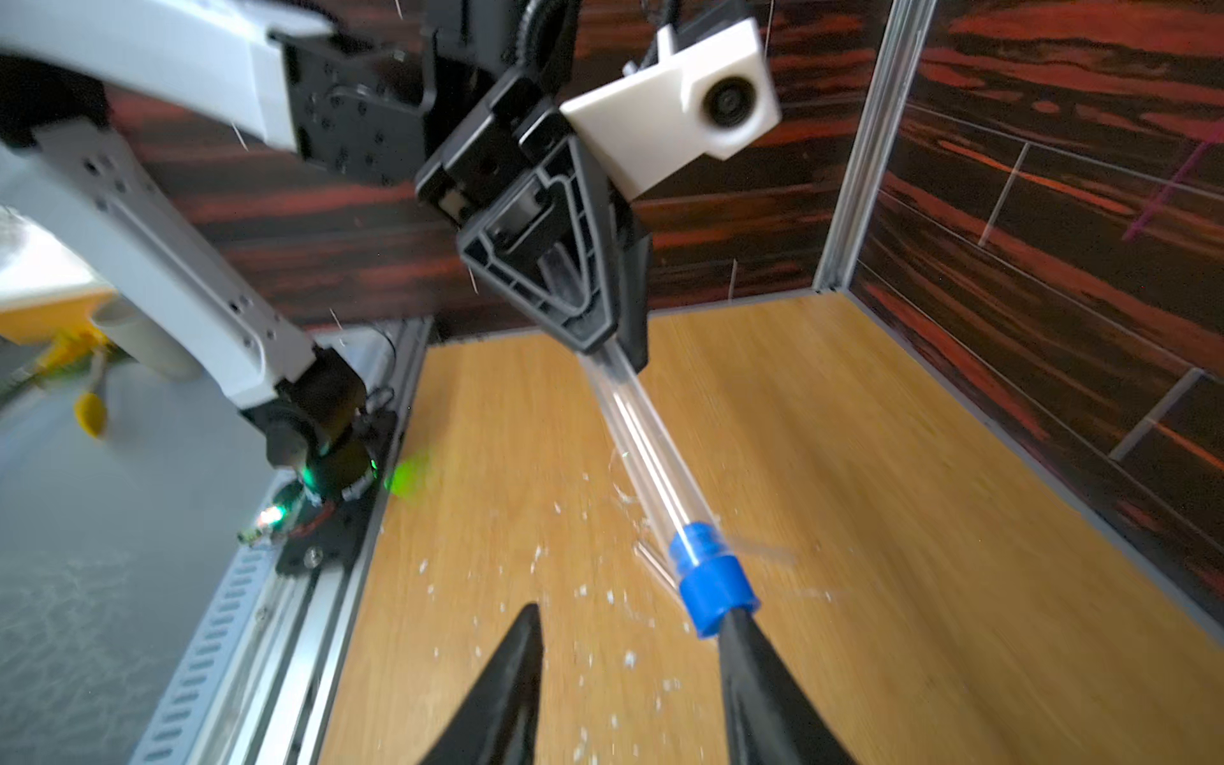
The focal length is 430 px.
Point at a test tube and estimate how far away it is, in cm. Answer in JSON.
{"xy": [716, 588], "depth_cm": 9.6}
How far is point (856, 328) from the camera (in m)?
0.671
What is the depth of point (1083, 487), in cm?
44.0
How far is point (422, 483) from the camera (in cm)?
49.0
